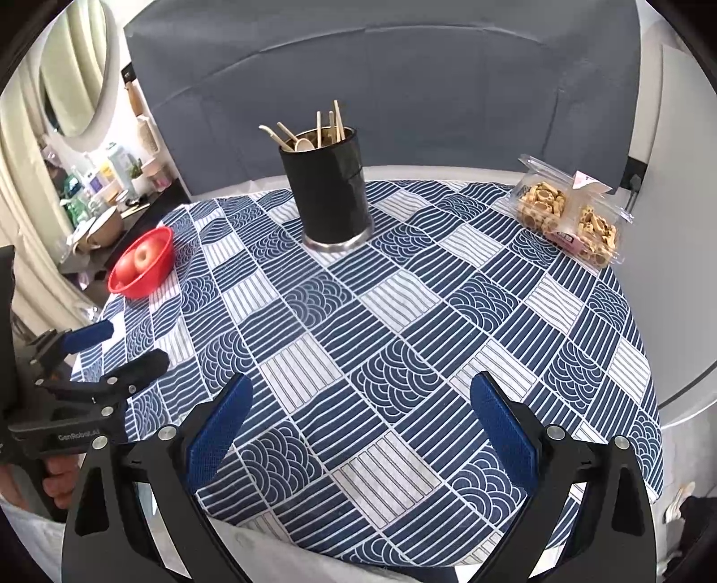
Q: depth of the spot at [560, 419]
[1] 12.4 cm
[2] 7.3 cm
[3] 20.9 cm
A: 3
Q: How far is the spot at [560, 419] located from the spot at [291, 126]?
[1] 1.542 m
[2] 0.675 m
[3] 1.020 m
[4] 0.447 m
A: 2
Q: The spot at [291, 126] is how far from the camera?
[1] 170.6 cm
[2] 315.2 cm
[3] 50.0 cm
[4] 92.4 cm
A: 3
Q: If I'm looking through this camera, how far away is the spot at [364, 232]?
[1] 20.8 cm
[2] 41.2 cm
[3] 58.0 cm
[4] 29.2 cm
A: 2
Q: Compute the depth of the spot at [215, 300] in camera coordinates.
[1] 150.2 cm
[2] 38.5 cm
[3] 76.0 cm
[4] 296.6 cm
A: 2
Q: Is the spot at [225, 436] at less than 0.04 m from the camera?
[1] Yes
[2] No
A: 2
